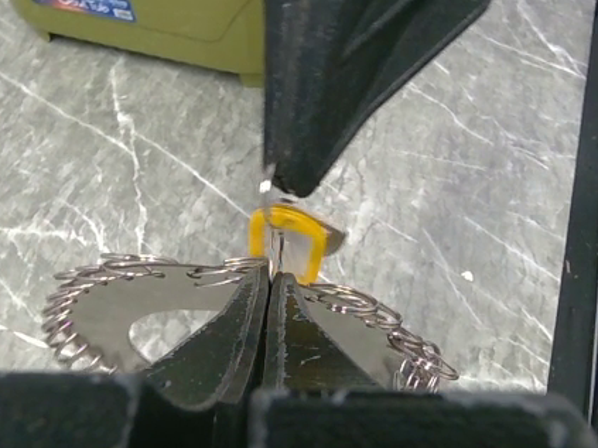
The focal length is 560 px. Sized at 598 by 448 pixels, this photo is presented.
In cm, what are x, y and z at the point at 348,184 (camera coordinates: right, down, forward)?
(4.5, -3.6, 50.7)

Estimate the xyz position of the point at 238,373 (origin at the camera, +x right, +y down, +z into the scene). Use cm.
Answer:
(-0.9, 2.2, 8.1)

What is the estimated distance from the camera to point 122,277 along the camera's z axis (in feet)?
0.559

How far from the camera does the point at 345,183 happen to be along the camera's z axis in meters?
0.508

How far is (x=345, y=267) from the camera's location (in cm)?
45.8

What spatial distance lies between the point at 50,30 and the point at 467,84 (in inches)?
17.79

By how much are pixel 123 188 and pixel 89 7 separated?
0.617ft

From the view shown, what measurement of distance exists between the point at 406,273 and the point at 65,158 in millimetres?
336

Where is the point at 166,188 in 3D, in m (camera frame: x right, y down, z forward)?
(-0.122, -0.032, 0.507)

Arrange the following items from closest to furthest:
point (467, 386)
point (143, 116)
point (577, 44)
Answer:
1. point (467, 386)
2. point (143, 116)
3. point (577, 44)

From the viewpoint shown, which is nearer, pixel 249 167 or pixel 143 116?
pixel 249 167

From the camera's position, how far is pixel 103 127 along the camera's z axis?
21.61 inches

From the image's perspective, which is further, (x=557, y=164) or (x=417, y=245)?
(x=557, y=164)

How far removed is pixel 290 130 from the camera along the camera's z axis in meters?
0.134

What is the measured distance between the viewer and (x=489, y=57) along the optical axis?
601mm

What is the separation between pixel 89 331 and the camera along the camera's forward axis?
0.617 feet

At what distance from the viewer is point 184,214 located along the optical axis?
1.610 feet

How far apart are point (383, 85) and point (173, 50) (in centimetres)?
45.8

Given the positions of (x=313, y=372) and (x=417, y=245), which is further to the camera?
(x=417, y=245)

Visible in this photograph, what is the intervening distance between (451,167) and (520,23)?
24.1 centimetres

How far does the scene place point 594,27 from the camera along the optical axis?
634 mm

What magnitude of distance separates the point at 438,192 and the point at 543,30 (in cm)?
27.6

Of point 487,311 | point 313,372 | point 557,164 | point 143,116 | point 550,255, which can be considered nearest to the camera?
point 313,372
